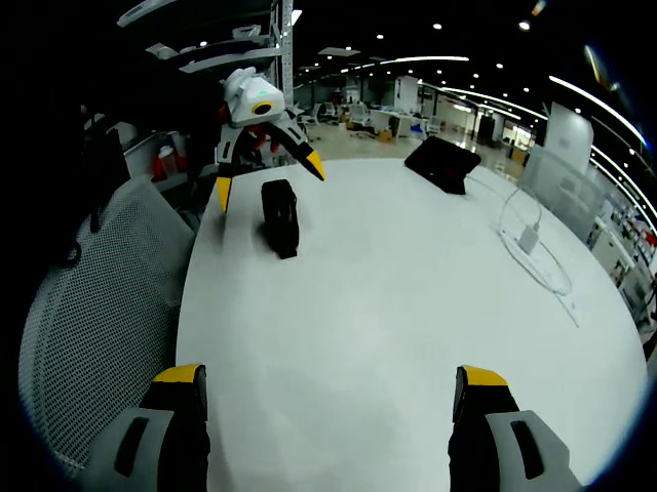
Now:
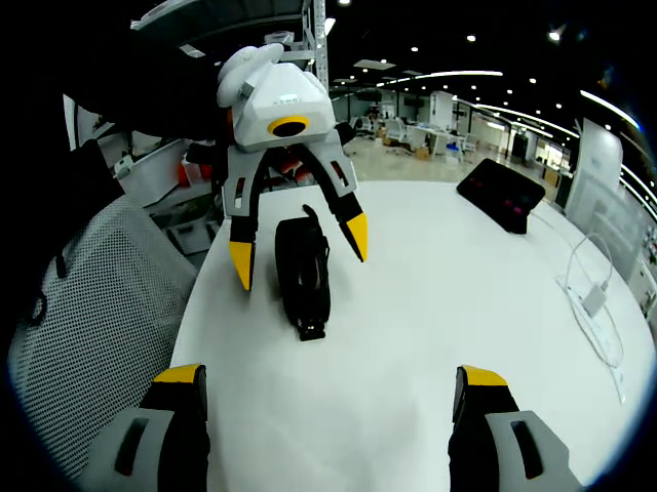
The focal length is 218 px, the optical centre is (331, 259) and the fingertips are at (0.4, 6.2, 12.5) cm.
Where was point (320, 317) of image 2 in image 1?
[292, 244]
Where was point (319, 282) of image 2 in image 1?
[291, 216]
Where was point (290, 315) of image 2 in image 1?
[270, 243]
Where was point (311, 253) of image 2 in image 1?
[288, 196]
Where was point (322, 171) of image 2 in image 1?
[284, 134]
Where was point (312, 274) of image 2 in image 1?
[287, 210]
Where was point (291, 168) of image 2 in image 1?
[261, 146]
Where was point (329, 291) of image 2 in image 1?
[298, 229]
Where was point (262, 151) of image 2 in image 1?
[241, 128]
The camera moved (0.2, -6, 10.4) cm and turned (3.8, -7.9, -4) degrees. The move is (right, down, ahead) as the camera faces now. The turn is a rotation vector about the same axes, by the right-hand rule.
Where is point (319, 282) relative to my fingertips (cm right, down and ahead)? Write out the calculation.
In image 1: (291, 216)
Lens distortion: small
With the camera's turn undone = (291, 216) rotated by (-3.8, 7.9, 4) degrees = (324, 230)
Disparity in y = 230 - 282 = -52 px
Pixels from centre = 230 - 259 = -29 px
Depth = (focal length * move down - pixels from centre * move ahead) / disparity = (218 * (-6) - (-29) * 10.4) / (-52) = (-1308 - (-301.6)) / (-52) = -1006.4 / (-52) = 19.4 cm
Right of the camera = (x - centre x) * depth / focal length = (319 - 331) * 19.4 / 218 = -1.1 cm
Down from the camera = (y - centre y) * depth / focal length = (282 - 259) * 19.4 / 218 = 2.0 cm
Offset = (right, down, depth) - fingertips = (-1.1, 2.0, 19.4) - (0.4, 6.2, 12.5) = (-1.5, -4.2, 6.9) cm
Is that point where the fingertips would close? no
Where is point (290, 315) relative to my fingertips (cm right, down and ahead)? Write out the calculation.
In image 1: (270, 243)
Lens distortion: small
With the camera's turn undone = (270, 243) rotated by (-3.8, 7.9, 4) degrees = (302, 255)
Disparity in y = 255 - 315 = -60 px
Pixels from centre = 255 - 259 = -4 px
Depth = (focal length * move down - pixels from centre * move ahead) / disparity = (218 * (-6) - (-4) * 10.4) / (-60) = (-1308 - (-41.6)) / (-60) = -1266.4 / (-60) = 21.1 cm
Right of the camera ~ -4.1 cm
Down from the camera ~ 5.6 cm
Offset = (right, down, depth) - fingertips = (-4.1, 5.6, 21.1) - (0.4, 6.2, 12.5) = (-4.5, -0.6, 8.6) cm
Is that point where the fingertips would close? no
